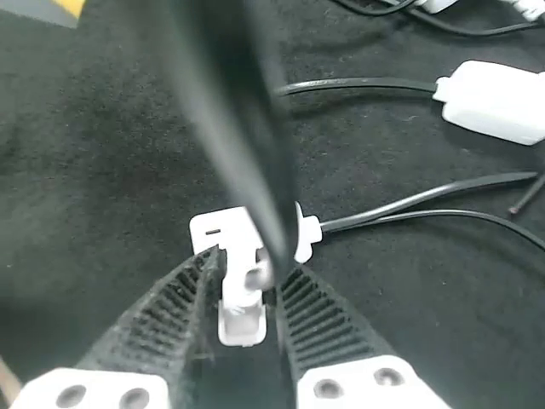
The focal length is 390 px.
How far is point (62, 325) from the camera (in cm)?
17.0
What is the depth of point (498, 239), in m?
0.186
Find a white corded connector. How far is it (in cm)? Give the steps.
Position in the image: (495, 100)
Endpoints: (485, 133), (500, 65)
Span in the image = √((500 - 485)² + (133 - 65)²) = 70 px
Physical span ≈ 3.3 cm
Distance = focal length × physical span / span in the image = 390 × 3.3 / 70 = 18.4 cm
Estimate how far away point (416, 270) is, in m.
0.181
